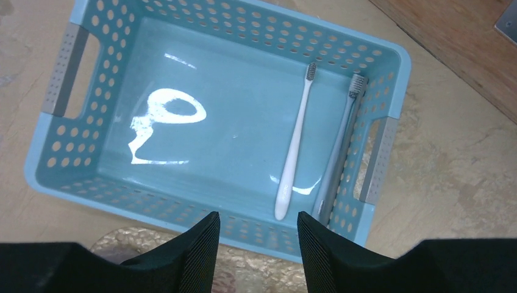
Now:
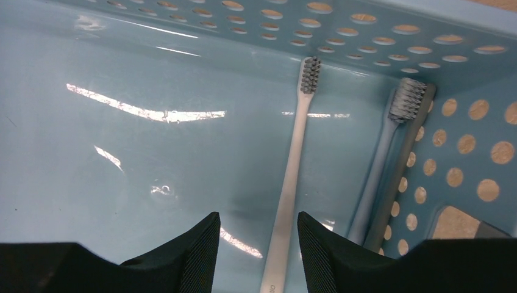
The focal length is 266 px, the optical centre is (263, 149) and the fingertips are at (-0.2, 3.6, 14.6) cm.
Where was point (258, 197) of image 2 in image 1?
[282, 136]
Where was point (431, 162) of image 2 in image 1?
[366, 108]
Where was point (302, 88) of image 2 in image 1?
[307, 77]
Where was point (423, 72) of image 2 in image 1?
[362, 71]
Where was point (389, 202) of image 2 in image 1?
[349, 135]
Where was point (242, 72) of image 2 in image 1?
[278, 69]
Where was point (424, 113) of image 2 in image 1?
[363, 90]
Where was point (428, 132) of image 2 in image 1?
[365, 98]
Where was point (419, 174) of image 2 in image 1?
[362, 116]
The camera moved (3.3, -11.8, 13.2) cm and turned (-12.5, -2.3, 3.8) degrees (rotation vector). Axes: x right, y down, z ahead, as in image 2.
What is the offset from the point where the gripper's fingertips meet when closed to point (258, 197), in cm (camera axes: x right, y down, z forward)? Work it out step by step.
In image 1: (282, 136)
Lens distortion: small
Corrected for the turn = (282, 136) rotated by (12.5, 2.3, -3.8) degrees = (291, 74)
Parallax in y = 74 - 197 = -123 px
Pixels from centre = 74 - 149 = -75 px
Depth = (focal length * move down - pixels from centre * move ahead) / parallax = (266 * (-11.8) - (-75) * 13.2) / (-123) = (-3138.8 - (-990)) / (-123) = -2148.8 / (-123) = 17.5 cm
Right of the camera = (x - centre x) * depth / focal length = (258 - 263) * 17.5 / 266 = -0.3 cm
Down from the camera = (y - centre y) * depth / focal length = (197 - 149) * 17.5 / 266 = 3.2 cm
From the fingertips = (right, down, depth) - fingertips = (-0.3, 3.2, 17.5) - (-0.2, 3.6, 14.6) = (-0.1, -0.4, 2.9) cm
Would the fingertips close on that exact spot? no
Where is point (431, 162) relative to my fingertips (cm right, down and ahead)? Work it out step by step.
In image 1: (366, 108)
Lens distortion: small
Corrected for the turn = (366, 108) rotated by (12.5, 2.3, -3.8) degrees = (380, 36)
Parallax in y = 36 - 162 = -126 px
Pixels from centre = 36 - 149 = -113 px
Depth = (focal length * move down - pixels from centre * move ahead) / parallax = (266 * (-11.8) - (-113) * 13.2) / (-126) = (-3138.8 - (-1491.6)) / (-126) = -1647.2 / (-126) = 13.1 cm
Right of the camera = (x - centre x) * depth / focal length = (431 - 263) * 13.1 / 266 = 8.3 cm
Down from the camera = (y - centre y) * depth / focal length = (162 - 149) * 13.1 / 266 = 0.6 cm
From the fingertips = (right, down, depth) - fingertips = (8.3, 0.6, 13.1) - (-0.2, 3.6, 14.6) = (8.5, -3.0, -1.5) cm
Would the fingertips close on that exact spot? no
